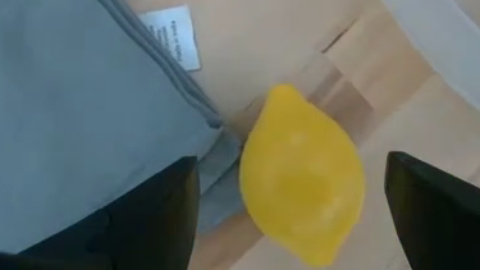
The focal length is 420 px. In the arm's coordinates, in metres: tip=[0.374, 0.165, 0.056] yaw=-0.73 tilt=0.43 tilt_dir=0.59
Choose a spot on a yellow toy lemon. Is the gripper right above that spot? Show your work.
Yellow toy lemon: pixel (301, 165)
Going straight down, the gripper lands at: (276, 165)
Error right in the picture ≈ 0.007 m
Error up in the picture ≈ 0.000 m
Picture right, in the arm's axes = (cos(yaw), sin(yaw)) = (cos(-0.73), sin(-0.73)) = (0.745, -0.667)
Picture up, in the arm's axes = (-sin(yaw), cos(yaw)) = (0.667, 0.745)
Move = error right * picture right + error up * picture up = 0.007 * (0.745, -0.667) + 0.000 * (0.667, 0.745) = (0.005, -0.005) m
New position = tip + move = (0.374, 0.165) + (0.005, -0.005) = (0.379, 0.160) m
Length of the move = sqrt(0.005^2 + (-0.005)^2) = 0.007 m
Lined up (within 0.02 m)? 0.007 < 0.02, so yes
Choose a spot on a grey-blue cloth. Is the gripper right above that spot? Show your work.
Grey-blue cloth: pixel (22, 106)
Going straight down, the gripper lands at: (276, 165)
Error right in the picture ≈ -0.089 m
Error up in the picture ≈ 0.020 m
Picture right, in the arm's axes = (cos(yaw), sin(yaw)) = (cos(-0.73), sin(-0.73)) = (0.745, -0.667)
Picture up, in the arm's axes = (-sin(yaw), cos(yaw)) = (0.667, 0.745)
Move = error right * picture right + error up * picture up = -0.089 * (0.745, -0.667) + 0.020 * (0.667, 0.745) = (-0.053, 0.074) m
New position = tip + move = (0.374, 0.165) + (-0.053, 0.074) = (0.321, 0.239) m
Length of the move = sqrt((-0.053)^2 + 0.074^2) = 0.091 m
Lined up (within 0.02 m)? 0.091 >= 0.02, so no
